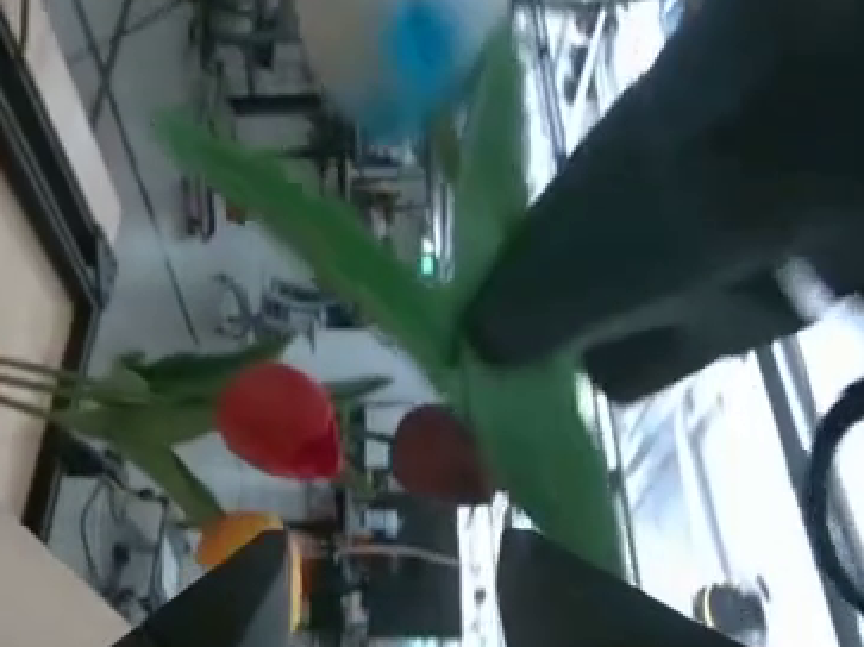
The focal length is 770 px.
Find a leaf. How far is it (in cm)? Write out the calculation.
Pixel: (312, 222)
Opposite edges: (298, 254), (341, 203)
Span in the image = sqrt((341 - 298)^2 + (254 - 203)^2) = 67 px
Real span: about 1.1 cm
Depth = focal length * real span / span in the image = 770 * 1.1 / 67 = 12.6 cm
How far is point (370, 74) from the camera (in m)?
0.118
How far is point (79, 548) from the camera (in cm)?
289.4
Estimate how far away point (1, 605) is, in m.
0.305
